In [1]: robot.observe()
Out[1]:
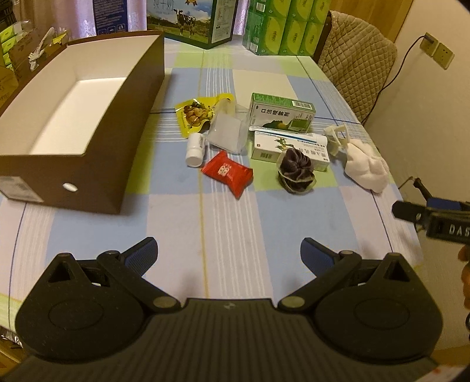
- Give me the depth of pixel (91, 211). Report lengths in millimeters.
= 242
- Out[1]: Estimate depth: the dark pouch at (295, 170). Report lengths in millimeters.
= 295
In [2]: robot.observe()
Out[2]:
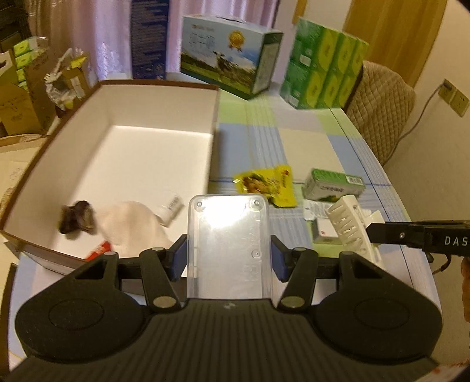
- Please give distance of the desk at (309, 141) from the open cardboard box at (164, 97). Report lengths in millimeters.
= 344
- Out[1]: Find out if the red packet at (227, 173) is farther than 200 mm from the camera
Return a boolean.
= true
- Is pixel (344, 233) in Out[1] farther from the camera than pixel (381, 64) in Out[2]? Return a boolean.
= false
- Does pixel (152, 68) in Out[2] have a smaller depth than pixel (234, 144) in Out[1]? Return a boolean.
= false
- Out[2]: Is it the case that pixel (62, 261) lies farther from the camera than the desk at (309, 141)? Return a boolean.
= false
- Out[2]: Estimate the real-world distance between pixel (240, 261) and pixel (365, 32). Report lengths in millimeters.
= 861
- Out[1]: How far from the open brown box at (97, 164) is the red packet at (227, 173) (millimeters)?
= 164
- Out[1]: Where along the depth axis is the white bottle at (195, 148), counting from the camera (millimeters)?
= 303
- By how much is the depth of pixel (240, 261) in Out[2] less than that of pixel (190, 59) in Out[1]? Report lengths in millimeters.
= 367
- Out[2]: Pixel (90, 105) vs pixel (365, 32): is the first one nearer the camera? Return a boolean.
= true
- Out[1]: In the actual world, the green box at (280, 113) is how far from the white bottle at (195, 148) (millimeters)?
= 159
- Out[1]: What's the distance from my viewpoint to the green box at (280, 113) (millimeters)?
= 354
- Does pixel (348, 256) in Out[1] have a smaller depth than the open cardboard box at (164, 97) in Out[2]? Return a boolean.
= true
